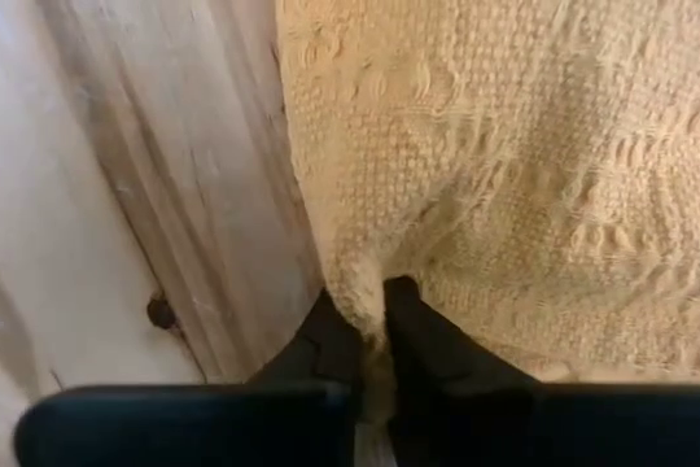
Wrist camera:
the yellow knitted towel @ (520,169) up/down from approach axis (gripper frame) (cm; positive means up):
3.6
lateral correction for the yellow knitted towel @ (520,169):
right
